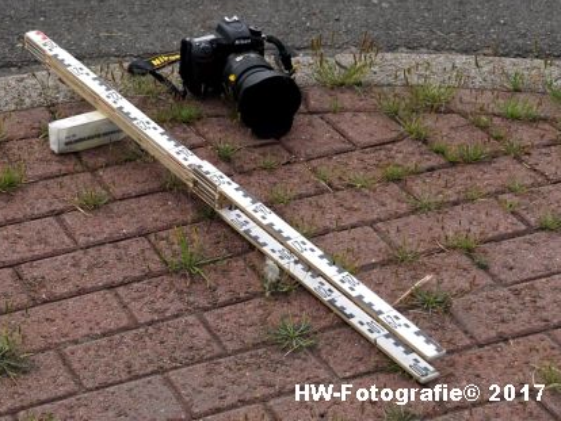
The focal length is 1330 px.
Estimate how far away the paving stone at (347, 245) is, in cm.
391.8
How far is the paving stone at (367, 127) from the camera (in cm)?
453.9
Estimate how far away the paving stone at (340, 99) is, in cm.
469.5
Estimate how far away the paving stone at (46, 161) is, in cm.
432.4
